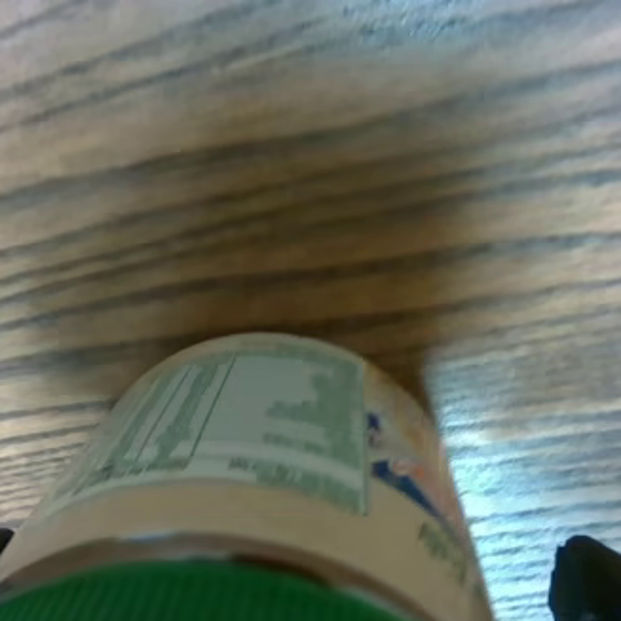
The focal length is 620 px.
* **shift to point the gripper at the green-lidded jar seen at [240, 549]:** 1 centimetre left / 3 centimetres up
